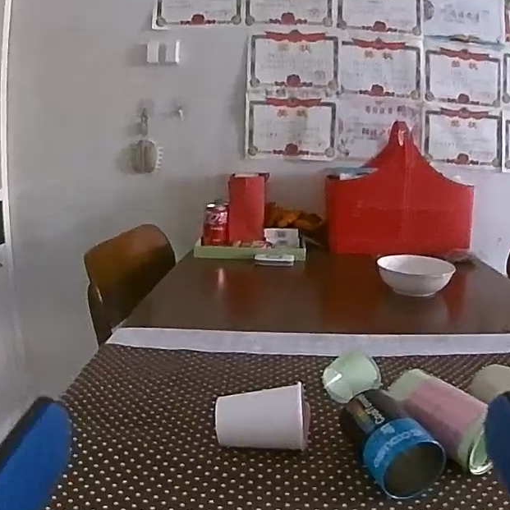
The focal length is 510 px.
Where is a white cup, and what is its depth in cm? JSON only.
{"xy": [261, 417], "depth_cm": 48.7}
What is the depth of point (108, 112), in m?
1.55
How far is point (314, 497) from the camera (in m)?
0.43
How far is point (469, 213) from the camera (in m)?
1.37
